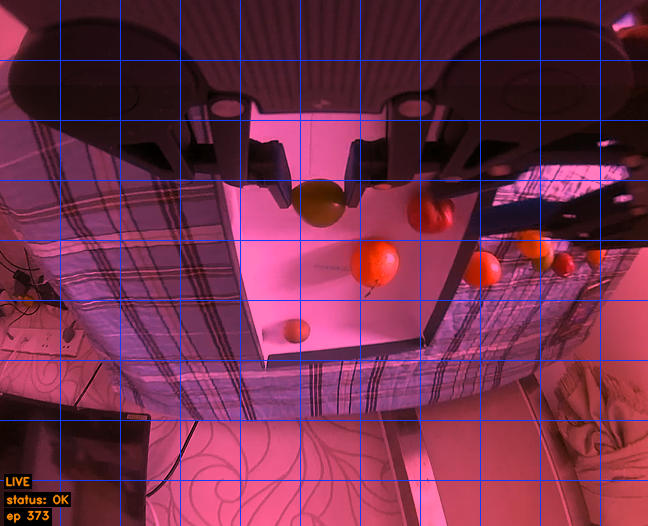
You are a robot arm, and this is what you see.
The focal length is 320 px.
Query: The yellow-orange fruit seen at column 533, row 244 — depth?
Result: 0.266 m
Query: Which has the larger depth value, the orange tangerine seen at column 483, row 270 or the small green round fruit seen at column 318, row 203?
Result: the orange tangerine
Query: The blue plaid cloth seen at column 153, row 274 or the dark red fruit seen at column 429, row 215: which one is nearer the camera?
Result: the dark red fruit
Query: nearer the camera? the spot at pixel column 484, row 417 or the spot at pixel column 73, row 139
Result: the spot at pixel column 73, row 139
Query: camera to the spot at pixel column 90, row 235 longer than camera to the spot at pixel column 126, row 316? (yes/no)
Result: no
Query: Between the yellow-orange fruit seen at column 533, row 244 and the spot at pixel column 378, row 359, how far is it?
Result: 0.240 m
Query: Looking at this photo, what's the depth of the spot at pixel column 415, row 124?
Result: 0.063 m
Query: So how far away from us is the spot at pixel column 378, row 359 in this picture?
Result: 0.399 m
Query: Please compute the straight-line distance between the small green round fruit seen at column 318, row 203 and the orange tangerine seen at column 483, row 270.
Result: 0.199 m
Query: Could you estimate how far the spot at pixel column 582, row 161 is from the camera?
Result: 0.091 m
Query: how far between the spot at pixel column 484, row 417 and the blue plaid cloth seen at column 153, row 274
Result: 0.650 m
